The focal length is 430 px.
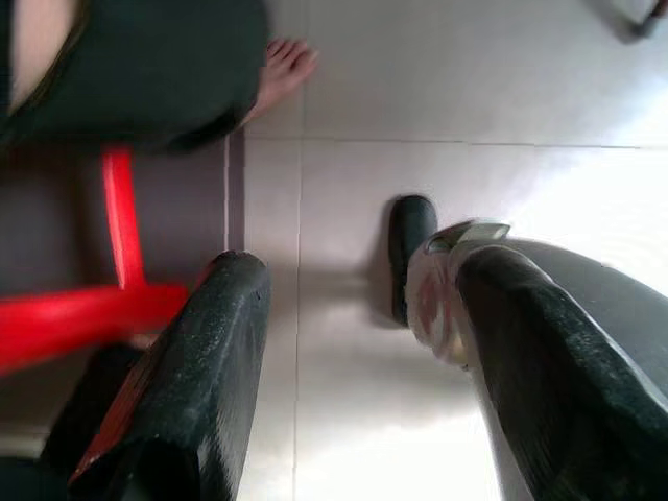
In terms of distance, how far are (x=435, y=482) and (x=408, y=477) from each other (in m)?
0.044

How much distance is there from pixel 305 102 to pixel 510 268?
1.903ft

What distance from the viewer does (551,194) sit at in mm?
615

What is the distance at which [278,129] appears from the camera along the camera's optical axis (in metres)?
0.620

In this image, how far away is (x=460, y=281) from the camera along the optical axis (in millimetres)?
104

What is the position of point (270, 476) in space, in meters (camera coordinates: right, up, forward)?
(-0.112, -0.367, 0.686)

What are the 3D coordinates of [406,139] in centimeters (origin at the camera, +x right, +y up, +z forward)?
(9.9, 16.6, 61.5)

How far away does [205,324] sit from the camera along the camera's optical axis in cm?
6.7

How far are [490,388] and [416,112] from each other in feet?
1.906

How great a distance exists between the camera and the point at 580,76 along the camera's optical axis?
0.593 meters

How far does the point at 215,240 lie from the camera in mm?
641

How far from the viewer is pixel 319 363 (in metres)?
0.660

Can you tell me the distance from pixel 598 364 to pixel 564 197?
0.636 meters

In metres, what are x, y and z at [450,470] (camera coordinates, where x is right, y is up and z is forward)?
(0.177, -0.347, 0.667)

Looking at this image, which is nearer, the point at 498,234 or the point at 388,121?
the point at 498,234

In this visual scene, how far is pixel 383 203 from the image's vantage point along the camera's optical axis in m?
0.629

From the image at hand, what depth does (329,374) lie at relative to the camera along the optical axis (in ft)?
2.169

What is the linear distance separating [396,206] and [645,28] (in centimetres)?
42.1

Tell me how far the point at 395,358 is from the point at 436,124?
0.359m

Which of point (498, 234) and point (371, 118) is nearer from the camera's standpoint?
point (498, 234)

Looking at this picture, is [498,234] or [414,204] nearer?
[498,234]
